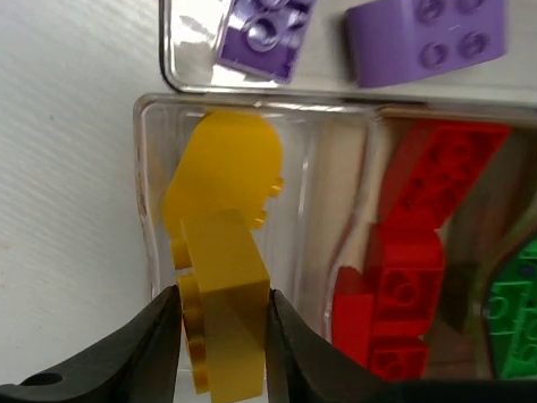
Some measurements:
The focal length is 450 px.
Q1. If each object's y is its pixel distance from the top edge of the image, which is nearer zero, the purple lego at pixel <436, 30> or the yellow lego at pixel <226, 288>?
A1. the purple lego

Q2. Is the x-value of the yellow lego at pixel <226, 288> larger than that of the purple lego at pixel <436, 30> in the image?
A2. no

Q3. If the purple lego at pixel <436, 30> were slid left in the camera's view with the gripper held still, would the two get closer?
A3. yes

